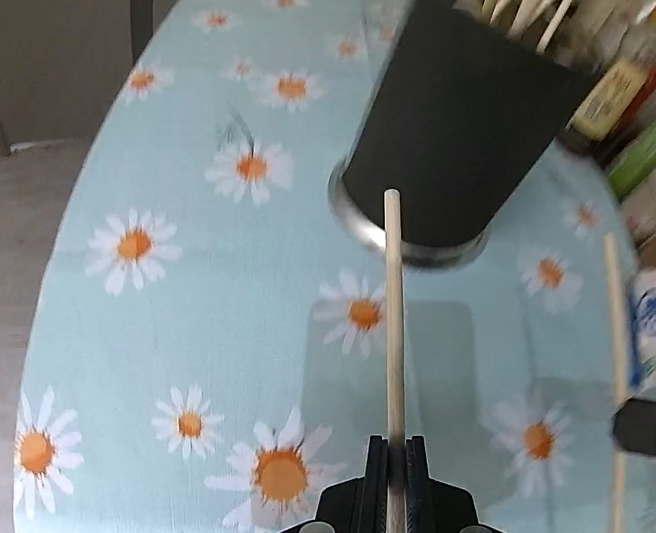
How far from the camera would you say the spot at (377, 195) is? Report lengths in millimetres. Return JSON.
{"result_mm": 262}
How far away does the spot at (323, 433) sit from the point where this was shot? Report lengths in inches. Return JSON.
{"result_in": 8.5}
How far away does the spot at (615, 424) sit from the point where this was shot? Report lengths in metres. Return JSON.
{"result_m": 0.127}
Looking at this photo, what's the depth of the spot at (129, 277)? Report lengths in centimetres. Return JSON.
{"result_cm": 24.4}
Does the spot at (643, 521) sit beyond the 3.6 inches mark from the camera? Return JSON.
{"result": true}
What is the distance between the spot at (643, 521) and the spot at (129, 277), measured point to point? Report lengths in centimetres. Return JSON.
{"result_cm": 37.6}
